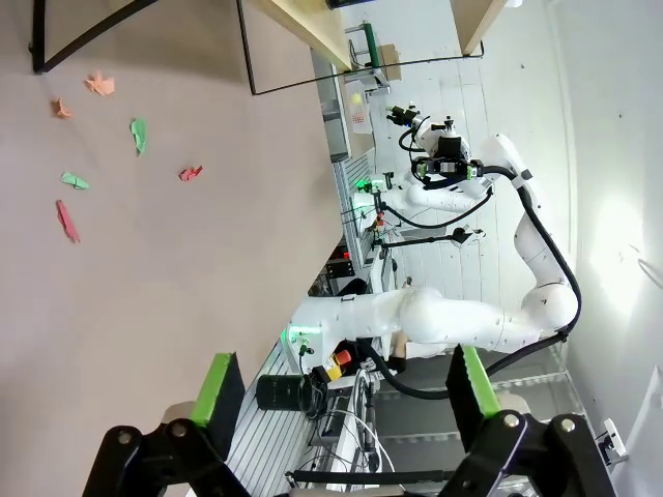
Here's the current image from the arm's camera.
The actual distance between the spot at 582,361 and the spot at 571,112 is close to 243 cm.
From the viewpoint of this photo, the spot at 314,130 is 90 cm away.
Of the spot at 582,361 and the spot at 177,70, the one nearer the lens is the spot at 177,70.
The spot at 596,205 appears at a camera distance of 269 cm.
